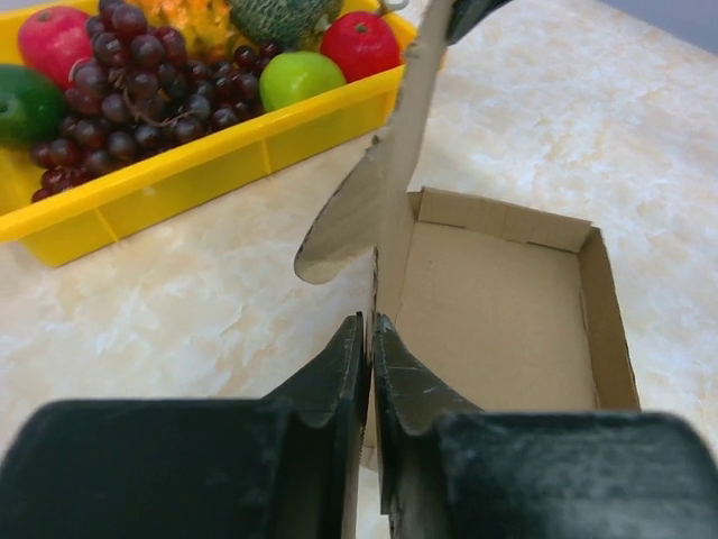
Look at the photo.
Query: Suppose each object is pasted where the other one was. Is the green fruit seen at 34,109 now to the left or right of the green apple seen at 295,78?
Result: right
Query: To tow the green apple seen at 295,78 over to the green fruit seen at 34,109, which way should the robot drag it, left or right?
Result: left
